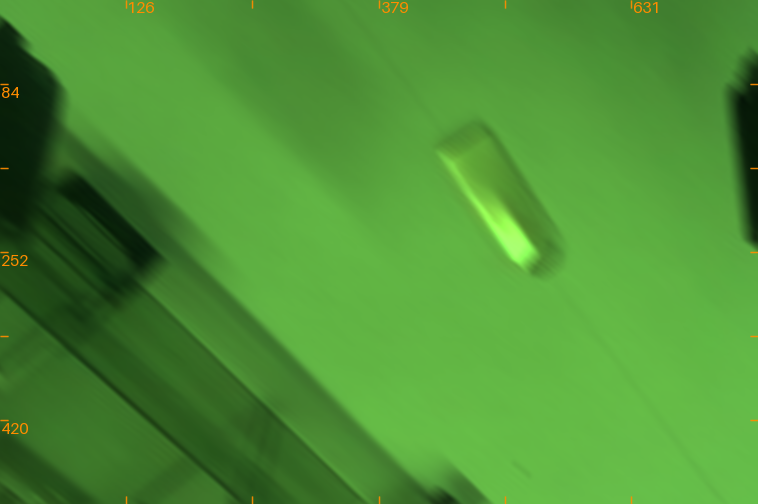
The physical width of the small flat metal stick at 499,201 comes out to 0.5in.
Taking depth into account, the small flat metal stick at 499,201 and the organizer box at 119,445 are 4.5in apart.
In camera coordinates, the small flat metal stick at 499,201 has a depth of 6.6in.
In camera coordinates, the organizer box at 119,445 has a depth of 6.8in.
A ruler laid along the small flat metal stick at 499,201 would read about 1.6in.
